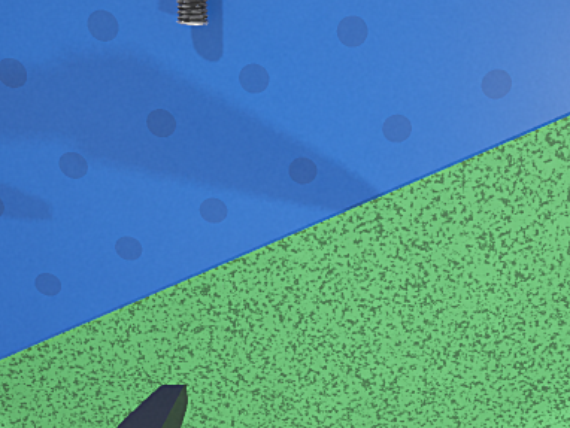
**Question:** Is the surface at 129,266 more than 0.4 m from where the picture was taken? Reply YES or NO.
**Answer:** NO

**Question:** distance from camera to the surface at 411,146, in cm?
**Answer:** 20.8 cm

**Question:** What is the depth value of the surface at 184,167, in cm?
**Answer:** 22.0 cm

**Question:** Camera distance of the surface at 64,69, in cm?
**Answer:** 20.9 cm

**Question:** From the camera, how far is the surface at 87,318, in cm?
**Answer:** 25.0 cm

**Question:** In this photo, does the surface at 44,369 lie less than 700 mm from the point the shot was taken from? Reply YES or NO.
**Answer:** NO

